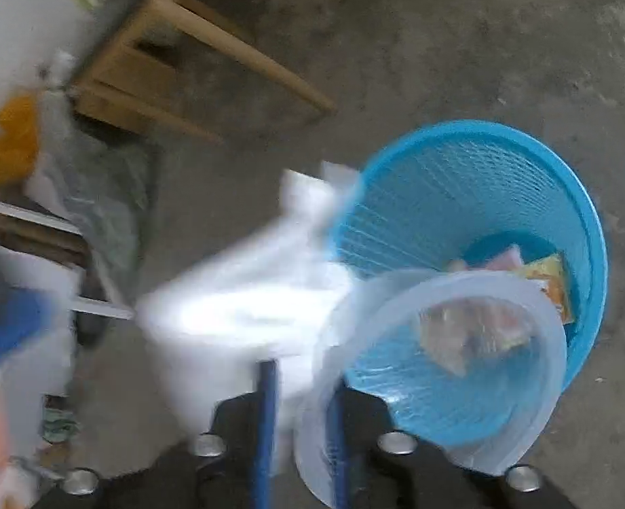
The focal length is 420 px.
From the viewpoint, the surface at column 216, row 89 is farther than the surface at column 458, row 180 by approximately 711 mm.
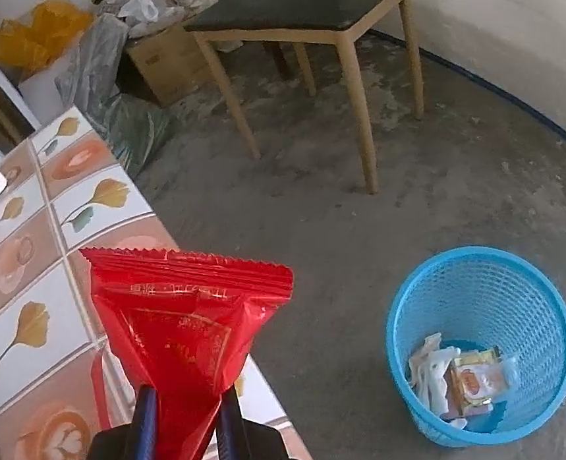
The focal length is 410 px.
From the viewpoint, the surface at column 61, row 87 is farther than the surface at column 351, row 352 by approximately 670 mm.
